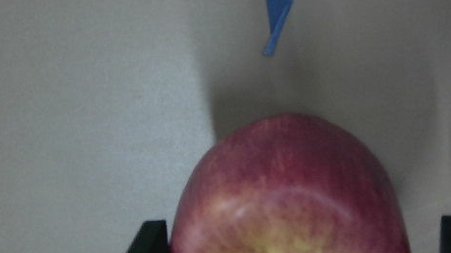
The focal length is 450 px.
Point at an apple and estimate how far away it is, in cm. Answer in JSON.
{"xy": [288, 214], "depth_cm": 11.2}
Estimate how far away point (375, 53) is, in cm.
16.1
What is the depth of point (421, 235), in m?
0.176
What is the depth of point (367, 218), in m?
0.114
